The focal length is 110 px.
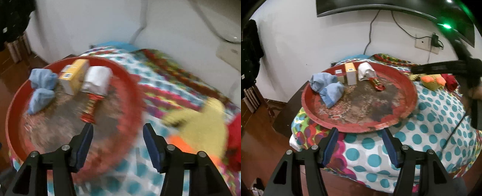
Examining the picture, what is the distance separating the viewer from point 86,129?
0.323ft

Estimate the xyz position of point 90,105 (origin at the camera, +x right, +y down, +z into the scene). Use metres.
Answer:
(-0.062, 0.016, 0.227)

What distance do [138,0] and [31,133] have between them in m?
0.48

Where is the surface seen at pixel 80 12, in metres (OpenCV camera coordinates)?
(-0.203, -0.439, 0.431)

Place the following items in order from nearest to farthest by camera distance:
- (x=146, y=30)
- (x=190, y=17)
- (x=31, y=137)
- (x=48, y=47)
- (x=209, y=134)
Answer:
(x=209, y=134) → (x=31, y=137) → (x=190, y=17) → (x=146, y=30) → (x=48, y=47)

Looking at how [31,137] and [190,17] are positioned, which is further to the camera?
[190,17]

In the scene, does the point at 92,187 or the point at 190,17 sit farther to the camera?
the point at 190,17

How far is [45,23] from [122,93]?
109.4 cm

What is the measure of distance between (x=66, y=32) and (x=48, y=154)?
0.79 metres

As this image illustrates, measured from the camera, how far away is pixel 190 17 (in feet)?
0.69

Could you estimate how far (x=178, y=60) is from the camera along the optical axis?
319 mm

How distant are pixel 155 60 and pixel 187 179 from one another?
351mm

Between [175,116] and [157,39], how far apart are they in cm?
25.7

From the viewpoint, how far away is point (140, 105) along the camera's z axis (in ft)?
0.67

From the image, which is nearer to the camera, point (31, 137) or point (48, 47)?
point (31, 137)

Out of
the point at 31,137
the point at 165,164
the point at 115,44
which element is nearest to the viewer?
the point at 165,164

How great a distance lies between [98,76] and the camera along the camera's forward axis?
240mm

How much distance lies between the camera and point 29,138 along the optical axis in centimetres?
17.5

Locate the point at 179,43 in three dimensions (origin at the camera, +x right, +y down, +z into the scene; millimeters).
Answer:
(181, -165, 284)

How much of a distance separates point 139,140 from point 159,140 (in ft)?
0.39

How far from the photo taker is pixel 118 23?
372 mm

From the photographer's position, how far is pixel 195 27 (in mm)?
219

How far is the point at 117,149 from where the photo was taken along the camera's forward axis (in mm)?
182
